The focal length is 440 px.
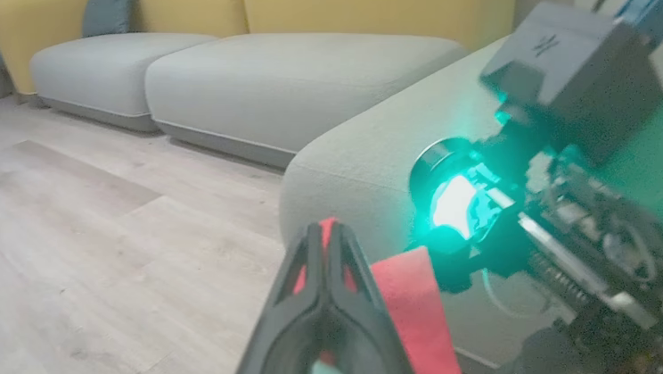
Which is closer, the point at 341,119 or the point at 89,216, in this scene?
the point at 341,119

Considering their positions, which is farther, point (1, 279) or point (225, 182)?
point (225, 182)

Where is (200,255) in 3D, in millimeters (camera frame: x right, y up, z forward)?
(-344, -178, 1140)

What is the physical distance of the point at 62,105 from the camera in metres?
2.543

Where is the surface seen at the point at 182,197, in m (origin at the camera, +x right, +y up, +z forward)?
(-0.495, -0.034, 1.443)

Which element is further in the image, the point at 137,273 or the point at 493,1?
the point at 493,1

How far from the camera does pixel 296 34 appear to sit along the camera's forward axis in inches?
72.88

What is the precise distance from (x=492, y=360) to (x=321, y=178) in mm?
366

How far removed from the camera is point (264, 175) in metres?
1.519

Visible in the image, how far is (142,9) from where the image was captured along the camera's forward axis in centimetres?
265.7

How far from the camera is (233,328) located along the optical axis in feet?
2.946

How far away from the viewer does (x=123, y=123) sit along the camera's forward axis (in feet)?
6.974

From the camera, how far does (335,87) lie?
1177mm

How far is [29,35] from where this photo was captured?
8.666 feet

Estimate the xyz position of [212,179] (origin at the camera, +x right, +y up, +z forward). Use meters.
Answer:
(-0.422, 0.026, 1.541)

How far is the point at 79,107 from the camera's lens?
7.730ft

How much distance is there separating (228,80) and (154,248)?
607mm

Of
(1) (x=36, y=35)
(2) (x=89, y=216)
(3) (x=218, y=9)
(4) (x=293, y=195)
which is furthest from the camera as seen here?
(1) (x=36, y=35)

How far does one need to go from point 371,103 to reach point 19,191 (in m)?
1.417

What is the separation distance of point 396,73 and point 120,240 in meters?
0.909

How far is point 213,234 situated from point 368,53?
0.712m

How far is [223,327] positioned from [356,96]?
2.118ft

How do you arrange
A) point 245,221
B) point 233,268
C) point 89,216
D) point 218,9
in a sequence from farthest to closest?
1. point 218,9
2. point 89,216
3. point 245,221
4. point 233,268
